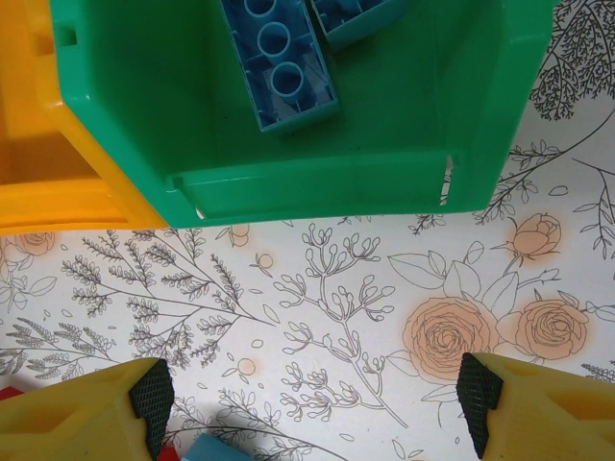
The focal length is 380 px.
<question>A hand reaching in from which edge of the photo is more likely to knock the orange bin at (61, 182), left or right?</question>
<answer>left</answer>
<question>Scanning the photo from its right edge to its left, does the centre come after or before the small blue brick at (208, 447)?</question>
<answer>before</answer>
